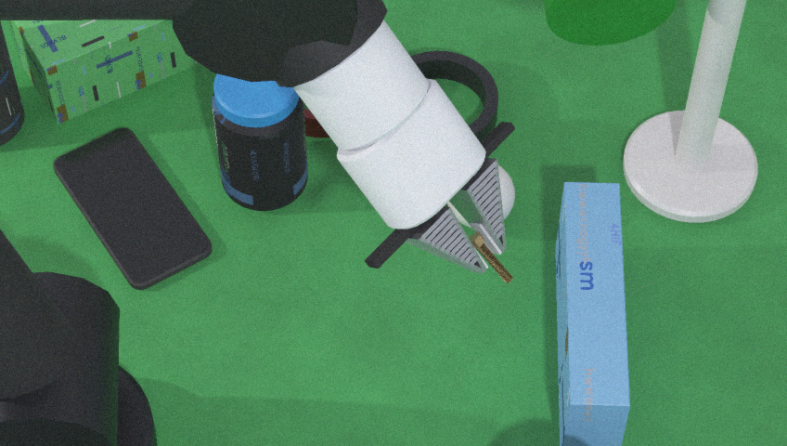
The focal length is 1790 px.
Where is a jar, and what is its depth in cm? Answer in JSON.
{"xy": [260, 142], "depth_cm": 133.6}
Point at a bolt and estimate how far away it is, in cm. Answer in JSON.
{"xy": [488, 255], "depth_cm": 112.1}
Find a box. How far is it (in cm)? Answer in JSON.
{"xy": [96, 59], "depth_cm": 143.0}
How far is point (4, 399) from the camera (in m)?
1.145
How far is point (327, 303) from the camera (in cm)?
136.5
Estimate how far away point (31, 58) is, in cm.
144.1
